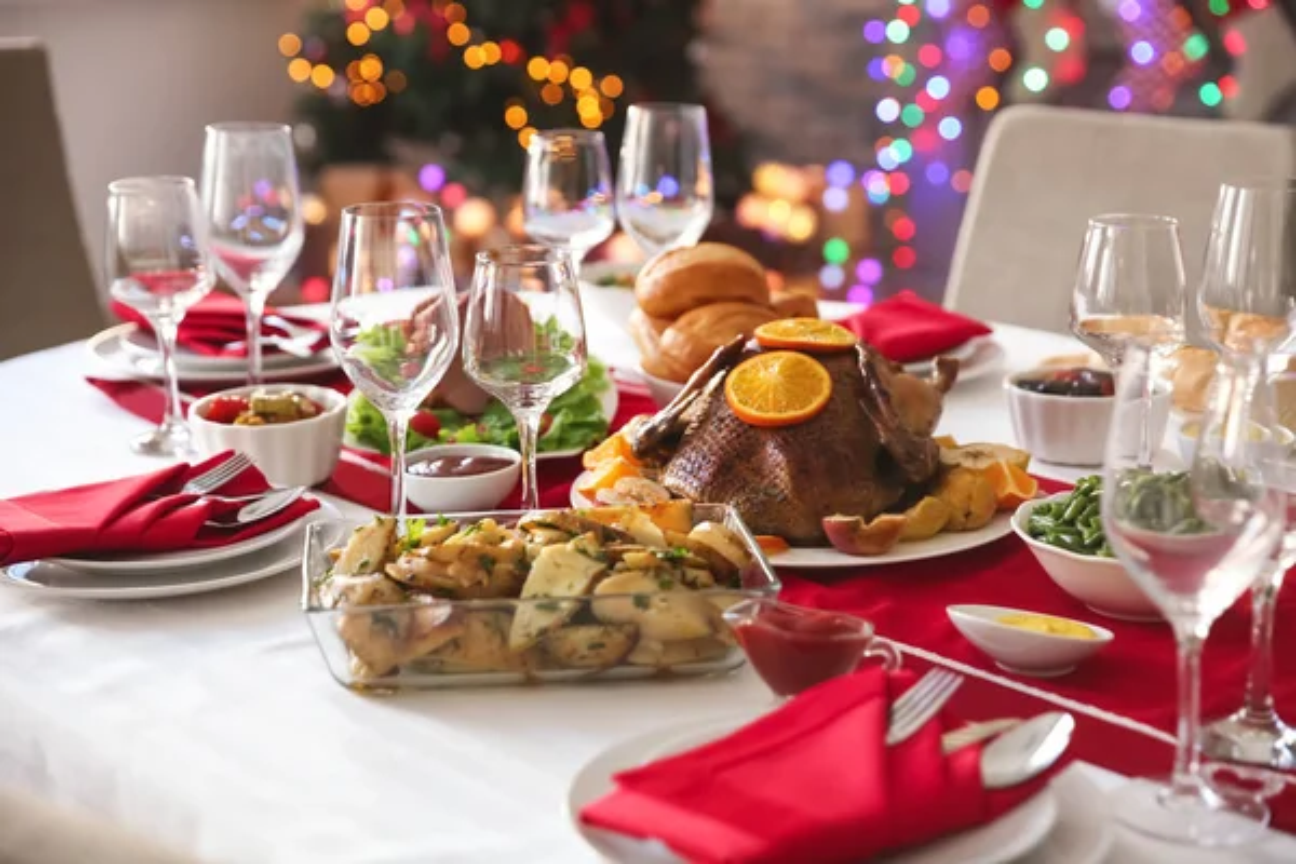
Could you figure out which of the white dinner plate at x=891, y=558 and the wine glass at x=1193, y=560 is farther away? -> The white dinner plate is deeper.
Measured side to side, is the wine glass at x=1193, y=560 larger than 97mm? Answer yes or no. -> No.
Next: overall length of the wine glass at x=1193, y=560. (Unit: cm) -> I'd guess 24cm.
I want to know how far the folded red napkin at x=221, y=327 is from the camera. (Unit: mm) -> 2114mm, roughly.
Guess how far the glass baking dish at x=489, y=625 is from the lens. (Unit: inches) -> The depth is 55in.
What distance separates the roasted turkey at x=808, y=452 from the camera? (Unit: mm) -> About 1609mm from the camera.
